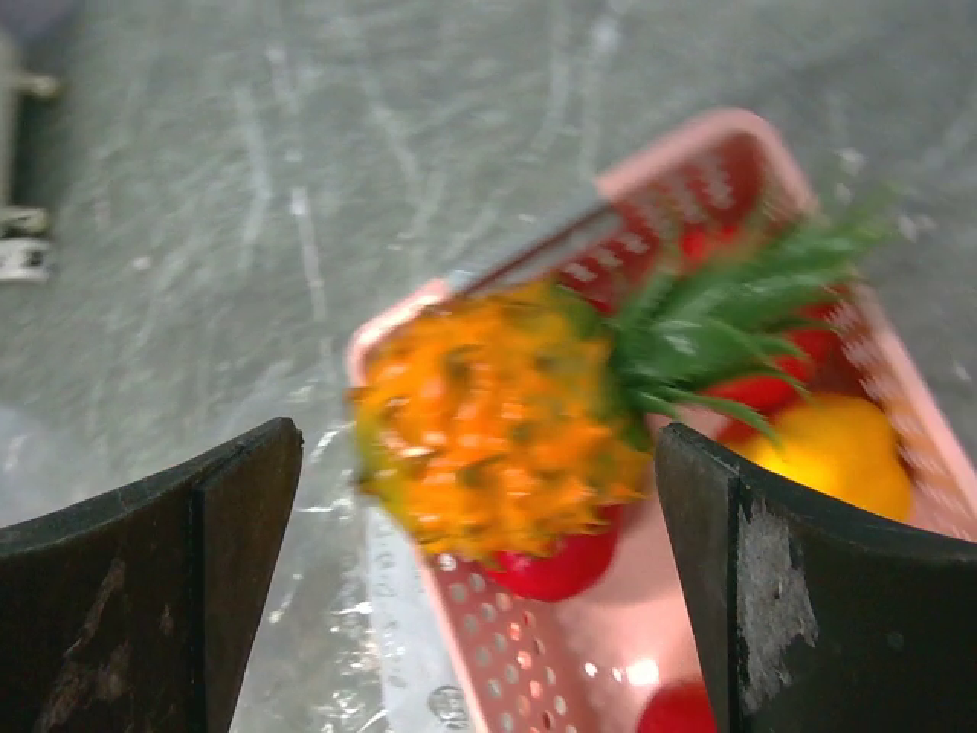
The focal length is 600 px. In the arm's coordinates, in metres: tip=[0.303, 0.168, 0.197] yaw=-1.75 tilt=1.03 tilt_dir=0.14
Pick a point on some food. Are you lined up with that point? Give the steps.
Food: pixel (840, 449)
Spot straight below the gripper: (540, 426)
Gap right in the image ≈ 0.080 m
Gap up in the image ≈ -0.009 m
Image right, in the arm's axes = (cos(yaw), sin(yaw)) = (cos(-1.75), sin(-1.75)) = (-0.178, -0.984)
Image up, in the arm's axes = (-sin(yaw), cos(yaw)) = (0.984, -0.178)
Move = gap right × image right + gap up × image up = 0.080 × (-0.178, -0.984) + (-0.009) × (0.984, -0.178) = (-0.023, -0.077) m
Goal = tip + move = (0.303, 0.168) + (-0.023, -0.077) = (0.280, 0.091) m
Length of the move = √((-0.023)² + (-0.077)²) = 0.080 m
Lined up (within 0.02 m)? 0.080 ≥ 0.02, so no
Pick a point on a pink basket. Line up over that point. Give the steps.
Pink basket: pixel (574, 665)
Spot straight below the gripper: (540, 426)
Gap right in the image ≈ -0.045 m (measured parallel to the ground, though from here the point appears right of the landing spot)
Gap up in the image ≈ -0.132 m
Image right, in the arm's axes = (cos(yaw), sin(yaw)) = (cos(-1.75), sin(-1.75)) = (-0.178, -0.984)
Image up, in the arm's axes = (-sin(yaw), cos(yaw)) = (0.984, -0.178)
Move = gap right × image right + gap up × image up = -0.045 × (-0.178, -0.984) + (-0.132) × (0.984, -0.178) = (-0.122, 0.068) m
Goal = tip + move = (0.303, 0.168) + (-0.122, 0.068) = (0.181, 0.236) m
Length of the move = √((-0.122)² + 0.068²) = 0.140 m
Lined up before the move (within 0.02 m)? 0.140 ≥ 0.02, so no
